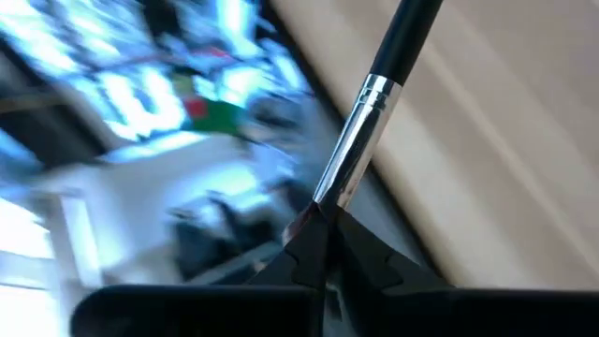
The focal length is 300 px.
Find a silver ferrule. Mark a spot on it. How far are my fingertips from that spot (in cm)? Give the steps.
Where the fingertips would meet: pixel (330, 224), depth ~ 11.0 cm
Silver ferrule: pixel (379, 92), depth ~ 9.1 cm
Ahead = object depth - fingertip depth = 9.1 - 11.0 = -1.9 cm
Right of the fingertips ~ 1.3 cm
Down from the fingertips ~ -4.3 cm
Straight-line distance = sqrt(ahead**2 + right**2 + down**2) = sqrt((-1.9)**2 + 1.3**2 + (-4.3)**2) = 4.9 cm
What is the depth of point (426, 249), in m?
0.347
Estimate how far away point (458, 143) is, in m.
0.254
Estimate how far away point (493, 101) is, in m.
0.212
